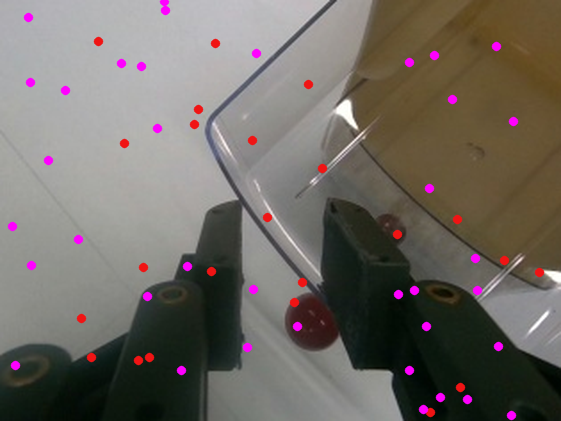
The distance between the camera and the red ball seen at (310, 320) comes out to 0.095m.
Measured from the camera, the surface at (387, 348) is 0.080m away.
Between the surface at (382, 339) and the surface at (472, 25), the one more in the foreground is the surface at (382, 339).
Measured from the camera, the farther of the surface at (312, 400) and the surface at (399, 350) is the surface at (312, 400).
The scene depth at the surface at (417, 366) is 0.071m.
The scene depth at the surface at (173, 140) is 0.270m.
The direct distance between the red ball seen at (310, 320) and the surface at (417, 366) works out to 0.030m.
